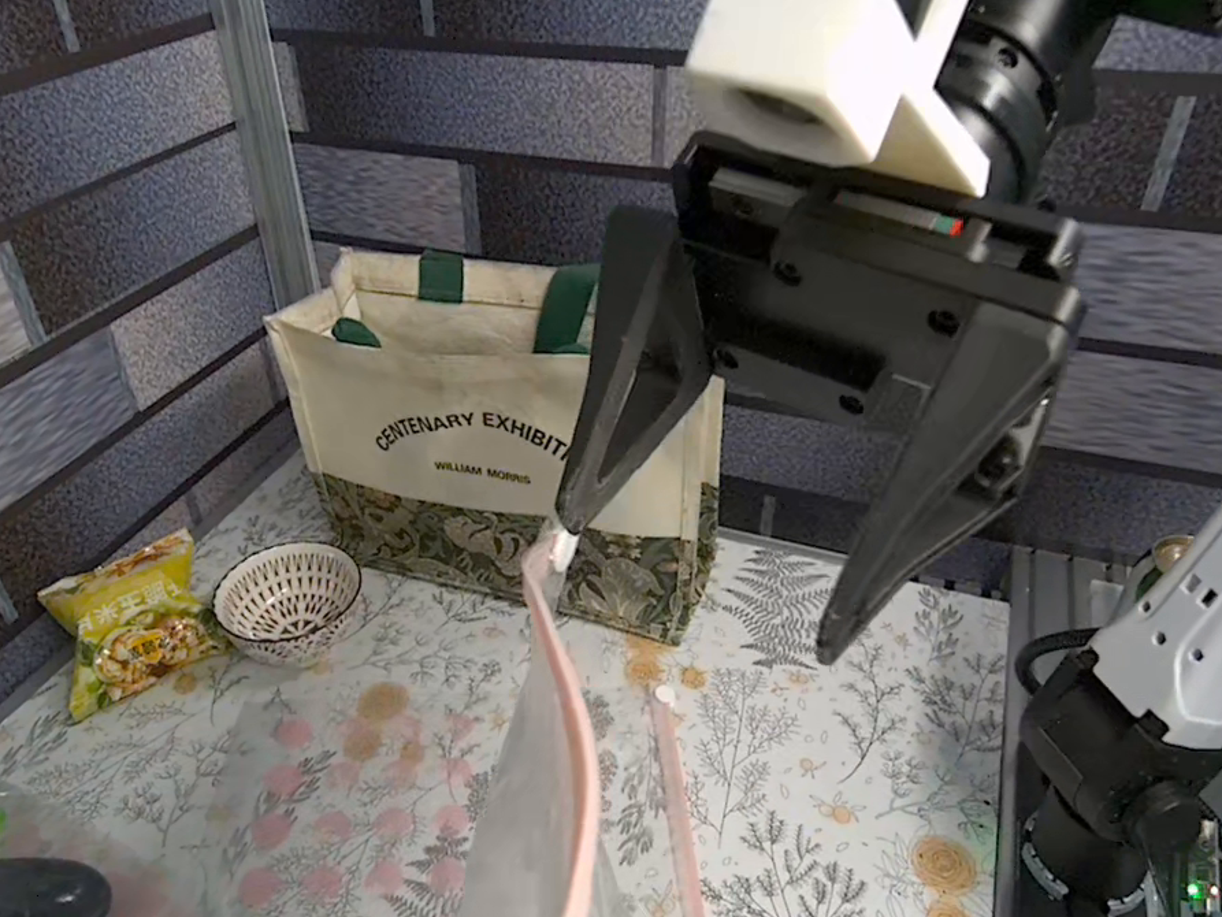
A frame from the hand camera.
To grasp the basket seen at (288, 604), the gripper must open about 11.4 cm.
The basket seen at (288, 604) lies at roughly 75.6 cm from the camera.
